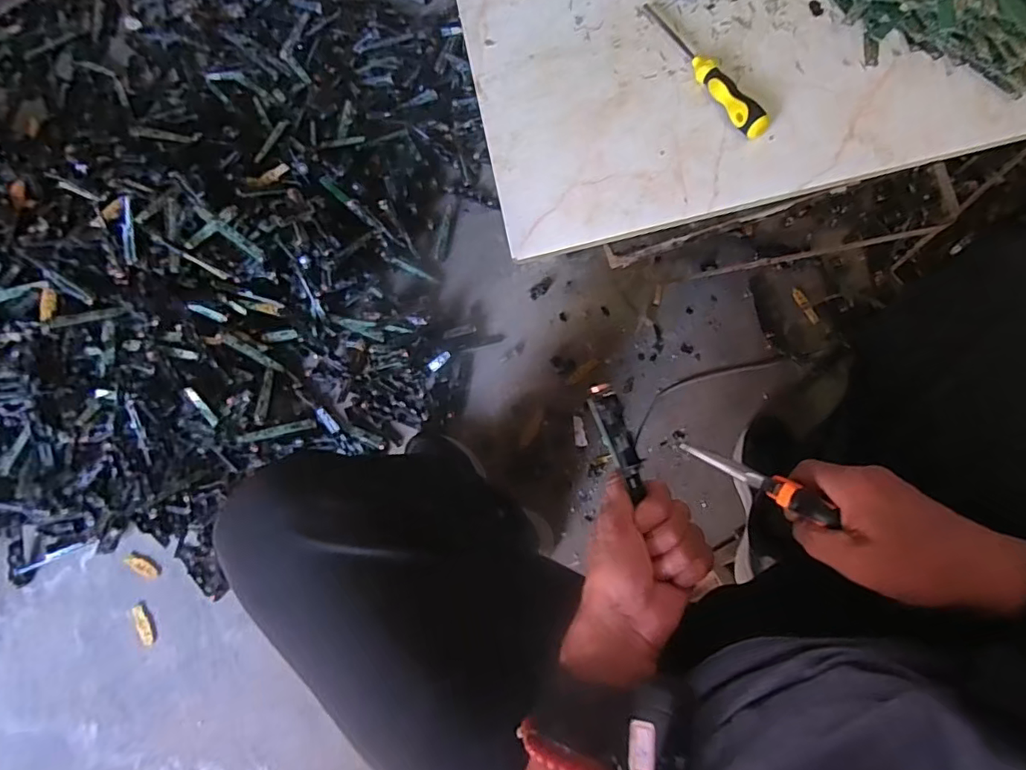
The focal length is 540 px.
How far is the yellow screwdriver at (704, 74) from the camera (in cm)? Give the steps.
Edge pixels: (641, 9), (767, 129)
Real size across the line of sight ≈ 14.3 cm
Size in the image = sqrt((767 - 641)^2 + (129 - 9)^2) = 174 px
Depth = focal length * real size / size in the image = 540 * 14.3 / 174 = 44.4 cm
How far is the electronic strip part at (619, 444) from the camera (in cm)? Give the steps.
Edge pixels: (596, 385), (644, 498)
Real size across the line of sight ≈ 8.5 cm
Size in the image = sqrt((644 - 596)^2 + (498 - 385)^2) = 123 px
Depth = focal length * real size / size in the image = 540 * 8.5 / 123 = 37.3 cm
